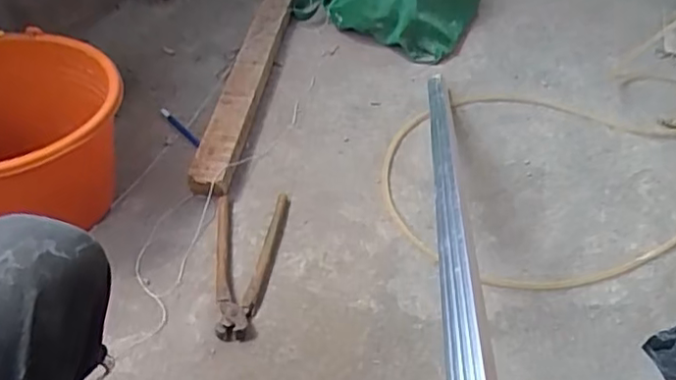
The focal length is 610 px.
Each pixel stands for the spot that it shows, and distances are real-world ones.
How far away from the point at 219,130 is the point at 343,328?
392 millimetres

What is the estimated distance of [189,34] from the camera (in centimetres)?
137.1

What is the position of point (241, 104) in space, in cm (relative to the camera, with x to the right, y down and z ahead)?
(-16.0, -14.4, 105.9)

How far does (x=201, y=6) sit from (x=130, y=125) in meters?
0.407

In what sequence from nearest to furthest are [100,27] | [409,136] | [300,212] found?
[300,212]
[409,136]
[100,27]

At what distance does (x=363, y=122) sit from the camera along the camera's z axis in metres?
1.098

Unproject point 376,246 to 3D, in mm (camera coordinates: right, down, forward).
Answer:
(57, 83, 888)

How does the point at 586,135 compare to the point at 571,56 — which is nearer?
the point at 586,135

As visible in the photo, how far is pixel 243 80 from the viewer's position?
1126 millimetres

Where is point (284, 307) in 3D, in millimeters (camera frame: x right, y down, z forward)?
(-70, 157, 821)

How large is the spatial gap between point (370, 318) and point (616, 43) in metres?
0.764

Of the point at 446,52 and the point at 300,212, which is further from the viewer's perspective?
the point at 446,52

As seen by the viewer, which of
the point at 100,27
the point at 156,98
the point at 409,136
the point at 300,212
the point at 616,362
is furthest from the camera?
the point at 100,27

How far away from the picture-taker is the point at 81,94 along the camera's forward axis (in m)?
0.921

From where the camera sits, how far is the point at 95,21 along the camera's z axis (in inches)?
51.26

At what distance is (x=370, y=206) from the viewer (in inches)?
37.17

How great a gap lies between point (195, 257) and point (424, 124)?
1.413 feet

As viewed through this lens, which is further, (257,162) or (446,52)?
(446,52)

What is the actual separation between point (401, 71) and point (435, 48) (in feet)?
0.256

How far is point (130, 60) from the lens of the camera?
49.58 inches

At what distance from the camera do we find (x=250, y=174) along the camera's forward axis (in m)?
0.992

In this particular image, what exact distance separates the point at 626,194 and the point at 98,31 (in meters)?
1.057

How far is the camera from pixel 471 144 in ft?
3.310
